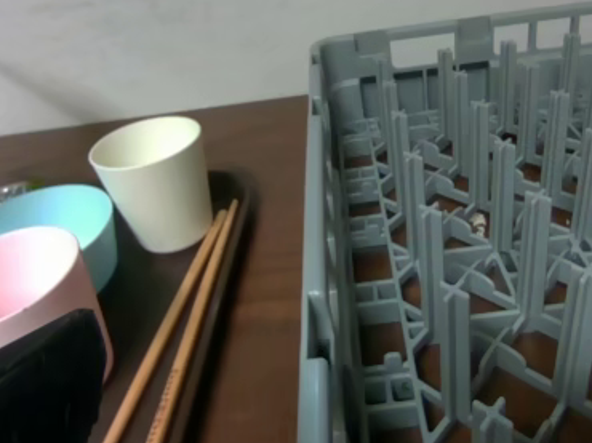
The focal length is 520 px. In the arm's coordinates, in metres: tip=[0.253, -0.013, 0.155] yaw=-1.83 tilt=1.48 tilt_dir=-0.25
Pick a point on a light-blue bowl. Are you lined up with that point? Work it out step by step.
Light-blue bowl: pixel (72, 207)
Where the gripper would land if lowered vertically: below the picture
Gap right in the picture ≈ -0.227 m
Gap up in the picture ≈ 0.254 m
Picture right, in the arm's axes = (cos(yaw), sin(yaw)) = (cos(-1.83), sin(-1.83)) = (-0.256, -0.967)
Picture up, in the arm's axes = (-sin(yaw), cos(yaw)) = (0.967, -0.256)
Move = gap right × picture right + gap up × picture up = -0.227 × (-0.256, -0.967) + 0.254 × (0.967, -0.256) = (0.304, 0.154) m
New position = tip + move = (0.253, -0.013) + (0.304, 0.154) = (0.557, 0.141) m
Distance to move = √(0.304² + 0.154²) = 0.341 m
Lined up (within 0.02 m)? 0.341 ≥ 0.02, so no
